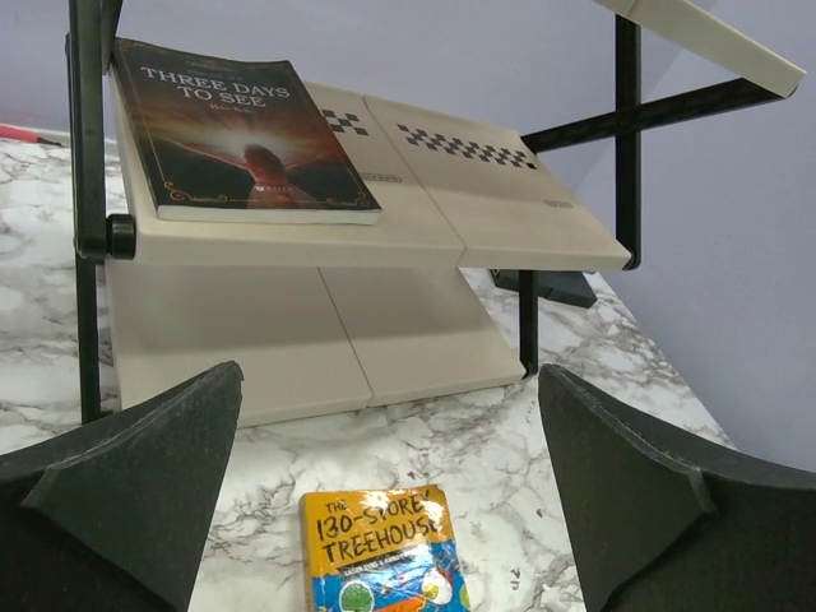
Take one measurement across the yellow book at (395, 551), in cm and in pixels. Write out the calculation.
Physical size ≈ 13.3 cm
Edge pixels: (304, 556), (456, 548)
Size in the image = √((456 − 304)² + (556 − 548)²) = 152 px
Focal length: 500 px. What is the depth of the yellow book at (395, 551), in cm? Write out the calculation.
Distance from the camera = focal length × physical size / size in the image = 500 × 13.3 / 152 = 43.8 cm
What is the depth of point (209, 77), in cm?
39.0
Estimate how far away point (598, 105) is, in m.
0.941
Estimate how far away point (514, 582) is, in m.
0.475
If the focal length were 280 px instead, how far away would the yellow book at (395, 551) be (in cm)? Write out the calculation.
Distance from the camera = focal length × physical size / size in the image = 280 × 13.3 / 152 = 24.5 cm
